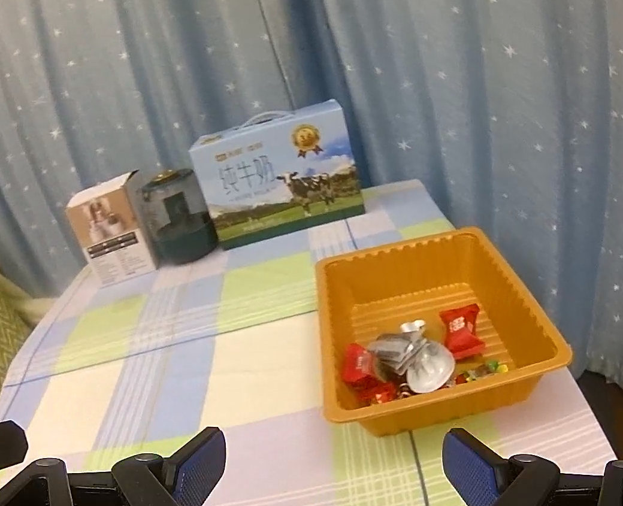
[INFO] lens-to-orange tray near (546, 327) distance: 36 centimetres
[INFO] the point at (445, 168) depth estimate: 93 centimetres
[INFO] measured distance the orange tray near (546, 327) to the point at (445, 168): 63 centimetres
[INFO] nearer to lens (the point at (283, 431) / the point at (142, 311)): the point at (283, 431)
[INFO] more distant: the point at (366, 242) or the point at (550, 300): the point at (550, 300)
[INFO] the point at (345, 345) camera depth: 46 centimetres
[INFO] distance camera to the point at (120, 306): 75 centimetres
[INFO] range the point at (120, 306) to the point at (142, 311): 7 centimetres
